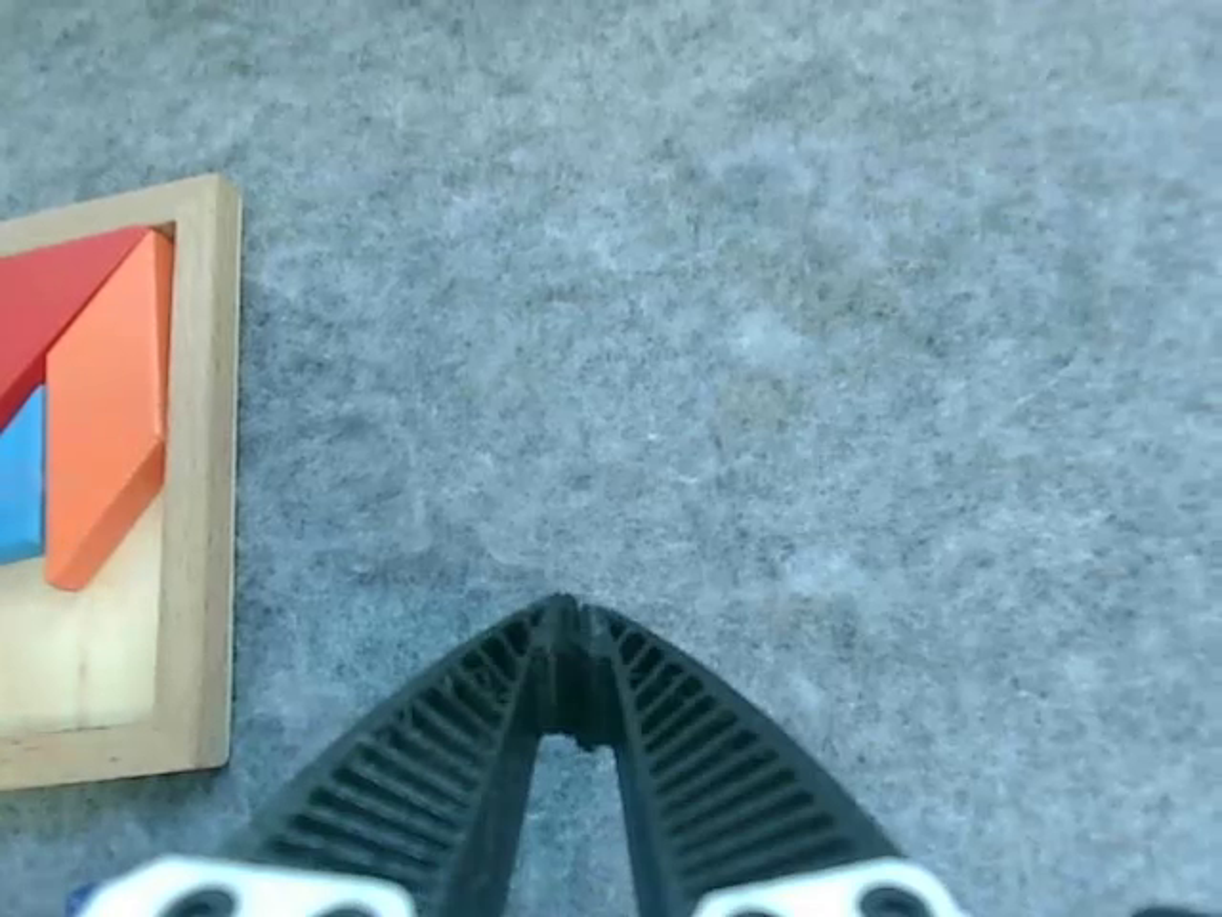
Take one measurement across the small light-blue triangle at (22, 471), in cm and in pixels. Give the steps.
Actual span ≈ 3.1 cm
Endpoints: (22, 405), (22, 558)
Span in pixels = 558 − 405 = 153 px
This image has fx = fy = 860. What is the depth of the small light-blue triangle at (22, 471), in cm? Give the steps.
Depth = focal length × actual span ÷ span in pixels = 860 × 3.1 ÷ 153 = 17.4 cm
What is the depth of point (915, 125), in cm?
16.3
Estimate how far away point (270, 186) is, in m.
0.188
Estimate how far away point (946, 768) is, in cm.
13.2
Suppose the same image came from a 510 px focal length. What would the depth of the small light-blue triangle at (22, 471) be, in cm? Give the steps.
Depth = focal length × actual span ÷ span in pixels = 510 × 3.1 ÷ 153 = 10.3 cm
